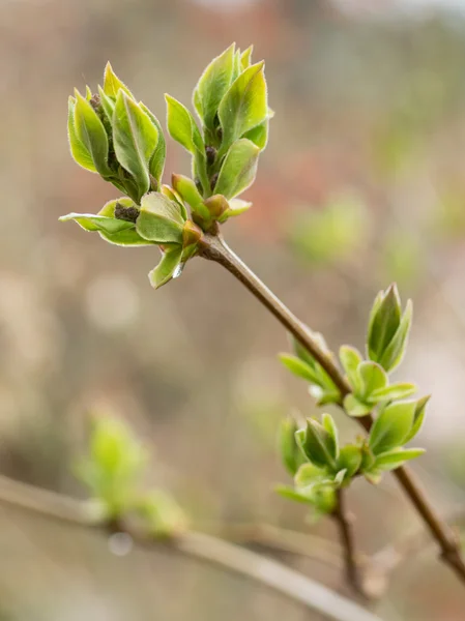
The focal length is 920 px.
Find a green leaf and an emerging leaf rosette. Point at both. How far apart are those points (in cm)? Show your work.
Green leaf: pixel (134, 141), depth ≈ 15.3 cm
Emerging leaf rosette: pixel (222, 135), depth ≈ 16.8 cm
Gap across the image ≈ 1.5 cm
Depth gap = 16.8 - 15.3 = 1.5 cm
Distance = √(gap across the image² + depth gap²) = √(1.5² + 1.5²) = 2.1 cm
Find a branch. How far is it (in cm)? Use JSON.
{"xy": [348, 544], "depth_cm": 22.3}
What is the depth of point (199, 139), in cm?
16.8
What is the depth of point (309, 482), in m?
0.18
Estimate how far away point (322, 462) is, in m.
0.18
